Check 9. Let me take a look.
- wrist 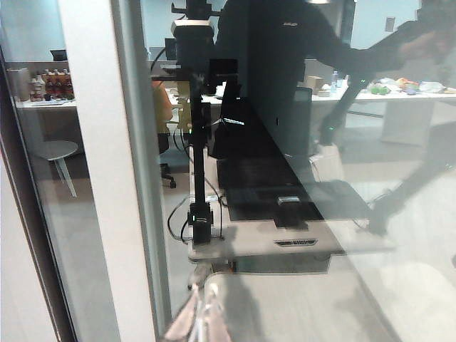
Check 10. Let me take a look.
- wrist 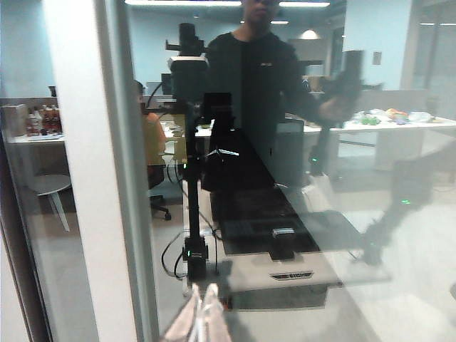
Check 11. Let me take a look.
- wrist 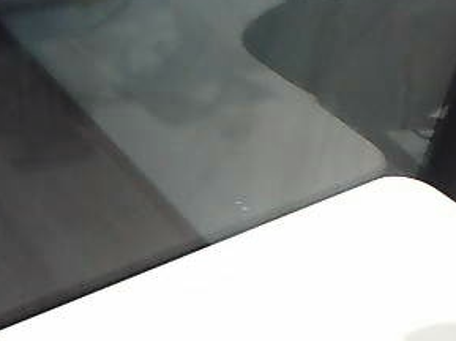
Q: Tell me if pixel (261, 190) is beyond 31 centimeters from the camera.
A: Yep
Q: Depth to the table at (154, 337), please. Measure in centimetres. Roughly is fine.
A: 61 centimeters
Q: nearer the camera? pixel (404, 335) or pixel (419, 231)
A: Pixel (404, 335)
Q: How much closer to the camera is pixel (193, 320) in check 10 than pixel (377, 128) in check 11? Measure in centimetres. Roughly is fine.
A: 75 centimeters
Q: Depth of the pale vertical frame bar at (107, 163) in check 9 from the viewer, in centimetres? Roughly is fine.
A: 27 centimeters
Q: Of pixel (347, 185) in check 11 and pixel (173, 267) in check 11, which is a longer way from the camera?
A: Pixel (347, 185) in check 11
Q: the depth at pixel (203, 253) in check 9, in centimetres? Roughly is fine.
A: 105 centimeters
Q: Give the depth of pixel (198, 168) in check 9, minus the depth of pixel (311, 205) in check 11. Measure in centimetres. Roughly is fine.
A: 22 centimeters
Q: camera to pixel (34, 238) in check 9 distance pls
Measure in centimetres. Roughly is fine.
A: 35 centimeters
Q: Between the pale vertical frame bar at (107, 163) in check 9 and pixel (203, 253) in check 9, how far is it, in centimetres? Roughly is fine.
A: 82 centimeters
